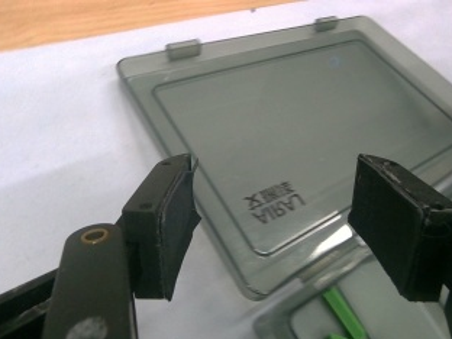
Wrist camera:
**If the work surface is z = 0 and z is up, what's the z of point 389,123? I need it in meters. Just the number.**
0.000

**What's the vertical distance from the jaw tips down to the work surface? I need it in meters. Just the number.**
0.048

